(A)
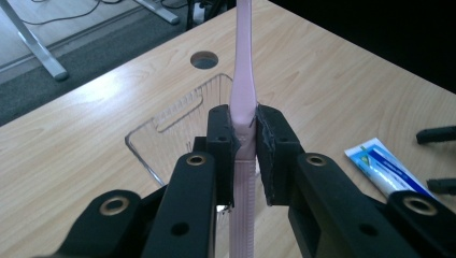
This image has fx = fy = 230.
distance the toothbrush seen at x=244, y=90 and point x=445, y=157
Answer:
Roughly 14.4 in.
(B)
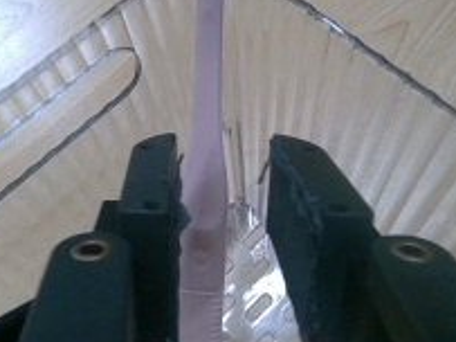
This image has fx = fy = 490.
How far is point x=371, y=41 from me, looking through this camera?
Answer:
Estimated at 9.6 in.
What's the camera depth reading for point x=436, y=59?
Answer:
Its depth is about 9.3 in.
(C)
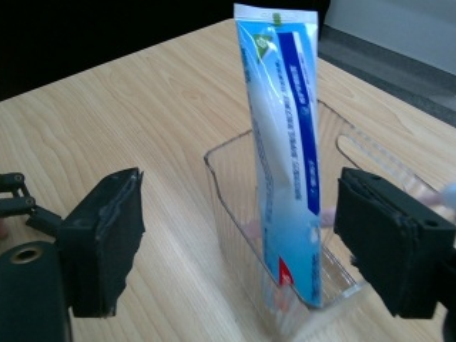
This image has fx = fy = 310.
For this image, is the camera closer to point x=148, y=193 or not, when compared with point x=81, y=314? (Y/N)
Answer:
N
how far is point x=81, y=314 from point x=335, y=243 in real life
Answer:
Around 9.4 in.
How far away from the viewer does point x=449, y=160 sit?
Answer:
The depth is 13.0 in.
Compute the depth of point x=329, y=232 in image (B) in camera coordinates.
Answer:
Roughly 3.1 in from the viewpoint.
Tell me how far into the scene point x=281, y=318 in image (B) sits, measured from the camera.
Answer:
Its depth is about 7.2 in.
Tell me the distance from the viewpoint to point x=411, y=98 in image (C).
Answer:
Point x=411, y=98 in image (C) sits about 54.3 in away.
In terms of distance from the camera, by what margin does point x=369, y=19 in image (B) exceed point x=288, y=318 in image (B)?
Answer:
Depth difference is 2.8 in.
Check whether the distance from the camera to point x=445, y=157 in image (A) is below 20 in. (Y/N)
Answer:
Y
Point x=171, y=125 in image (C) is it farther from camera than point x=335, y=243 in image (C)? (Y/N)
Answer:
Y
